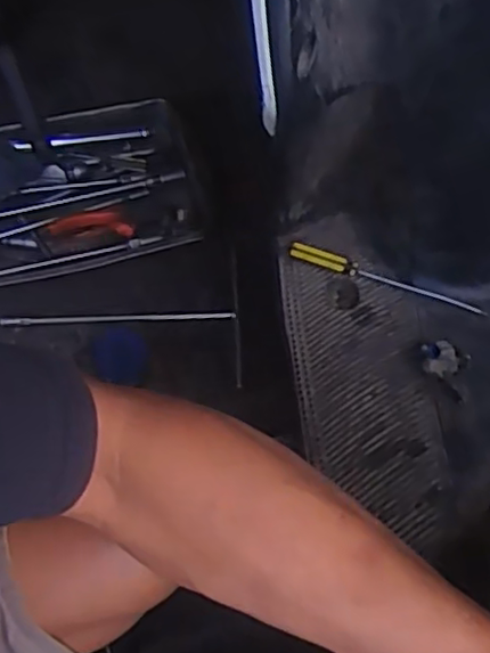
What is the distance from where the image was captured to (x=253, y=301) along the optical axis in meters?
0.950

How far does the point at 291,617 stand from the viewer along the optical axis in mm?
349

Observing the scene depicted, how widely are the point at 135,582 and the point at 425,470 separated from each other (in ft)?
0.867

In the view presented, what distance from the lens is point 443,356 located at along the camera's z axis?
602 millimetres

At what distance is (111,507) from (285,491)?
9.1 cm

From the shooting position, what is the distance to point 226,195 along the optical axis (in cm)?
96.5

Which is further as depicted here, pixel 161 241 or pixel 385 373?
pixel 161 241

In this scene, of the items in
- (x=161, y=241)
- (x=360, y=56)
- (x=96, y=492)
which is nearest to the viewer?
(x=96, y=492)

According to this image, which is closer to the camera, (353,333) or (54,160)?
(353,333)

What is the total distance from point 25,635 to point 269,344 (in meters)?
0.574

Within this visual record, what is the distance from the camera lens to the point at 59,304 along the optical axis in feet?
2.913

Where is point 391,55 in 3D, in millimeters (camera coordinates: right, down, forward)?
(108, -200, 530)

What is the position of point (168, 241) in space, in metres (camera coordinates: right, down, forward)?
(-0.097, -0.107, 0.906)

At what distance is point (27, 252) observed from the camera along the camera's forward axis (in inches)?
35.49

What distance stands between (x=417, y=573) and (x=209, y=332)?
0.599 meters

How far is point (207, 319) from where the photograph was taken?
897mm

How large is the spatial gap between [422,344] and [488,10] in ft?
0.905

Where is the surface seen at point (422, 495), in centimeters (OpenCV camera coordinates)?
(13.9, 13.2, 56.7)

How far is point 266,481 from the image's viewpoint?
342 millimetres

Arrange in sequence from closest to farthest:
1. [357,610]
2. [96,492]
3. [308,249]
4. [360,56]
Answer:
[357,610] → [96,492] → [360,56] → [308,249]

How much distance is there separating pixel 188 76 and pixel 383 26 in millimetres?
667

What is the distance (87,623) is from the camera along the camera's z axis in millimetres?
445
